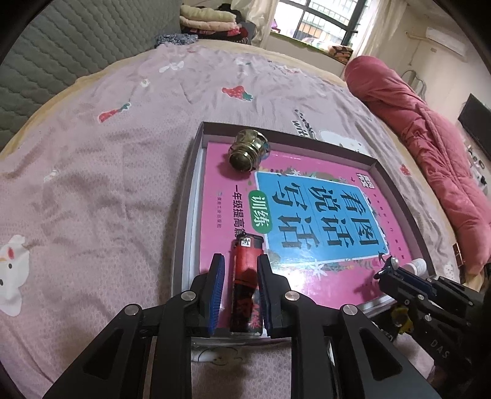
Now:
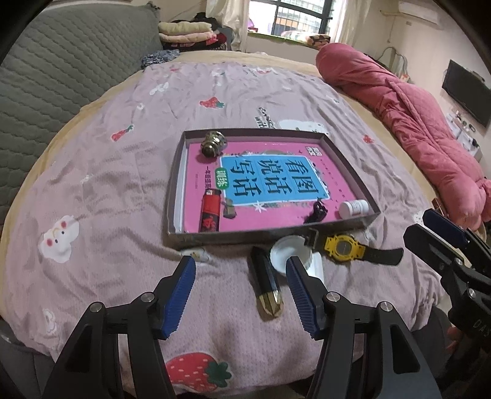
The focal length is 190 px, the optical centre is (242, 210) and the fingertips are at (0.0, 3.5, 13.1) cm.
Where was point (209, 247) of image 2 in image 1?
[246, 348]
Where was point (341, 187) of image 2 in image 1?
[396, 236]
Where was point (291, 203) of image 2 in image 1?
[355, 263]
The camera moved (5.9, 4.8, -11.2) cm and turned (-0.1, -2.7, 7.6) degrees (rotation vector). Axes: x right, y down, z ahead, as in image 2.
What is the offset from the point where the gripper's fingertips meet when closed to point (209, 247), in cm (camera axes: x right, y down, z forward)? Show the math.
In image 1: (246, 348)
Lens distortion: too large to triangulate
Depth by eye ≈ 21.8 cm
Right of the camera = (x - centre x) × depth / focal length = (209 - 242) × 21.8 / 190 = -3.8 cm
Down from the camera = (y - centre y) × depth / focal length = (247 - 210) × 21.8 / 190 = 4.2 cm
From the fingertips = (right, down, depth) - fingertips = (-3.8, 4.2, 21.8) - (0.0, 3.5, 13.1) = (-3.8, 0.7, 8.7) cm
Would closing now pinch that exact spot? no
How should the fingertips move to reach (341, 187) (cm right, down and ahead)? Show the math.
In image 1: (396, 236)
Lens distortion: too large to triangulate
Depth by eye ≈ 30.6 cm
Right of the camera ≈ 17.7 cm
Down from the camera ≈ -4.1 cm
From the fingertips = (right, down, depth) - fingertips = (17.7, -4.1, 30.6) - (0.0, 3.5, 13.1) = (17.7, -7.6, 17.5) cm
Would closing now pinch that exact spot? no
